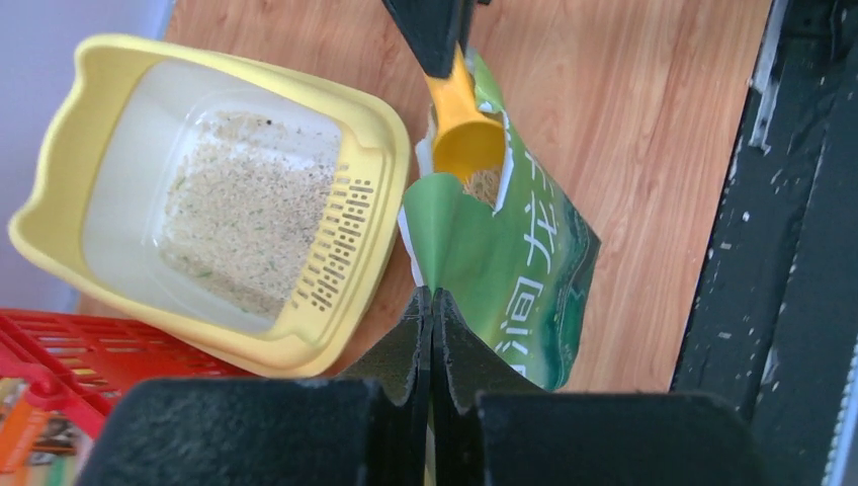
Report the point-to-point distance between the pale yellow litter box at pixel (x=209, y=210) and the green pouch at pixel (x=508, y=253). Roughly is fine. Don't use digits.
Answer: forty-six centimetres
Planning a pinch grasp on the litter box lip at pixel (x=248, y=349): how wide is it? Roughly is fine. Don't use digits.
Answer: twenty-five centimetres
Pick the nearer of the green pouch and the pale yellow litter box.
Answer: the green pouch
